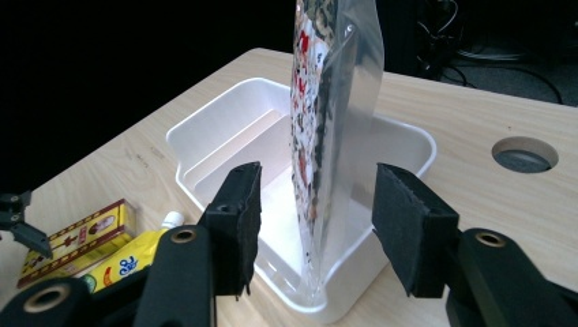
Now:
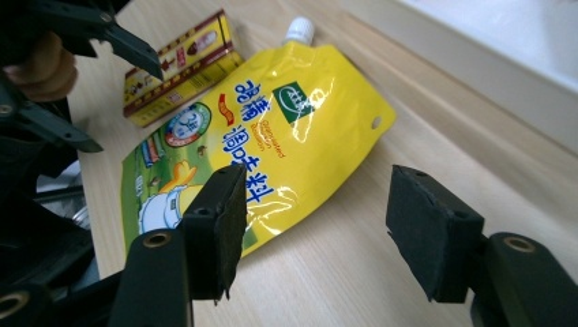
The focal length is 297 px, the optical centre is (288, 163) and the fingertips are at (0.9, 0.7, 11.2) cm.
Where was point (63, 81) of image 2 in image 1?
out of view
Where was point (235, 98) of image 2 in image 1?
[118, 271]
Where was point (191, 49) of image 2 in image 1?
[92, 229]
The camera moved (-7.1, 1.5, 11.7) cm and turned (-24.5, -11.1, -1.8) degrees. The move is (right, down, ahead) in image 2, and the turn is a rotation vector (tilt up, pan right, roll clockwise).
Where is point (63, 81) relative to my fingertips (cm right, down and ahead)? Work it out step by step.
In image 1: out of view, so can't triangulate
Depth by eye ≈ 24.1 cm
Right of the camera ≈ -18.5 cm
Down from the camera ≈ -6.8 cm
Offset = (right, down, depth) - fingertips = (-18.5, -6.8, 24.1) - (0.9, 0.7, 11.2) = (-19.4, -7.5, 12.9) cm
Between the fingers? no
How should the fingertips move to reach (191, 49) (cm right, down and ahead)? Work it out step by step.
In image 1: (92, 229)
Lens distortion: small
Without the rotation = (92, 229) rotated by (24.5, 11.1, 1.8) degrees = (166, 95)
Parallax in y = 95 - 49 = 46 px
Pixels from centre = 95 - 163 = -68 px
Depth = (focal length * move down - pixels from centre * move ahead) / parallax = (297 * 1.5 - (-68) * 11.7) / 46 = (445.5 - (-795.6)) / 46 = 1241.1 / 46 = 27.0 cm
Right of the camera = (x - centre x) * depth / focal length = (191 - 288) * 27.0 / 297 = -8.8 cm
Down from the camera = (y - centre y) * depth / focal length = (49 - 163) * 27.0 / 297 = -10.4 cm
Offset = (right, down, depth) - fingertips = (-8.8, -10.4, 27.0) - (0.9, 0.7, 11.2) = (-9.7, -11.1, 15.8) cm
Between the fingers? no
